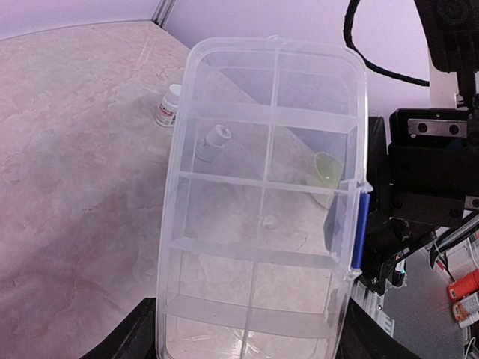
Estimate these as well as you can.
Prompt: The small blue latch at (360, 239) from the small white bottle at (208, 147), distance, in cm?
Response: approx. 5.4 cm

